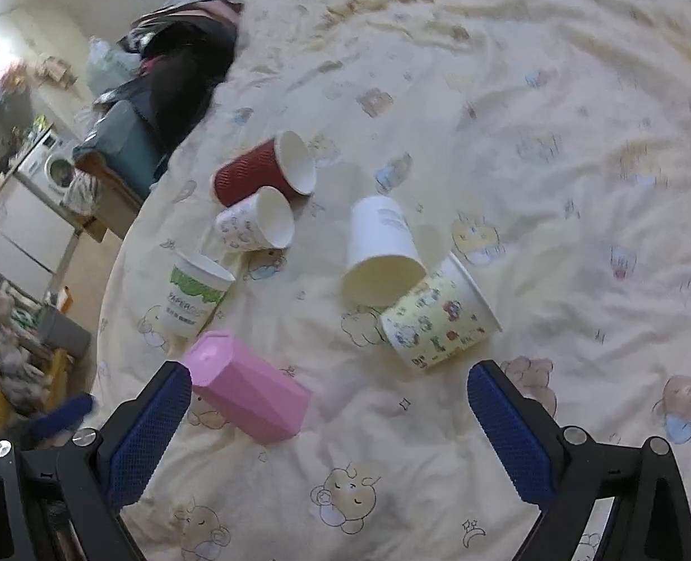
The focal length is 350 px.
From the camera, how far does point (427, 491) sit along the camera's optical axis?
0.207 metres

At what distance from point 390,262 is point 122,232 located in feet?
3.411

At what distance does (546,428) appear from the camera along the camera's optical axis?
7.3cm

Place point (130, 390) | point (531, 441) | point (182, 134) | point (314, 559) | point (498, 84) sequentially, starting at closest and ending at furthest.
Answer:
point (531, 441)
point (314, 559)
point (130, 390)
point (498, 84)
point (182, 134)

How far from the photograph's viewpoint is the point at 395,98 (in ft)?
1.499

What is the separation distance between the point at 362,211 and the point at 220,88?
0.667 m

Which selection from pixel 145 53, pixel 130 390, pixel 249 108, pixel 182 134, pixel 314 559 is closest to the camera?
pixel 314 559

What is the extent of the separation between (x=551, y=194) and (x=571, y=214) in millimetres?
30

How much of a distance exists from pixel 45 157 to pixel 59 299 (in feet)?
4.134

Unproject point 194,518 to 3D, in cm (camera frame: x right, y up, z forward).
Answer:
(-12.9, -21.2, 22.8)

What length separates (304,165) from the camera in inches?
16.80

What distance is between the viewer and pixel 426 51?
0.530 m

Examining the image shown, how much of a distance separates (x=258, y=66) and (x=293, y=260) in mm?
633

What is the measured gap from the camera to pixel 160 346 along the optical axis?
1.248 ft

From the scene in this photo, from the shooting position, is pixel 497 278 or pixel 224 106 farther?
pixel 224 106

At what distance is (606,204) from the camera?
9.89 inches

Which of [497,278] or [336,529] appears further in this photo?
[497,278]

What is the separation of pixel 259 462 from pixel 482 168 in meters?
0.355

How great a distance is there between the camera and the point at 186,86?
77.5 centimetres

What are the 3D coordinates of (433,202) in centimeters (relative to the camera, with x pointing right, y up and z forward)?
(8.9, 7.8, 33.2)

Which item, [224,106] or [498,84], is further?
[224,106]

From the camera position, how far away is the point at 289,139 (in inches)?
15.76

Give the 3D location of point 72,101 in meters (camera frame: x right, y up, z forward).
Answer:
(-2.436, 1.592, 2.035)
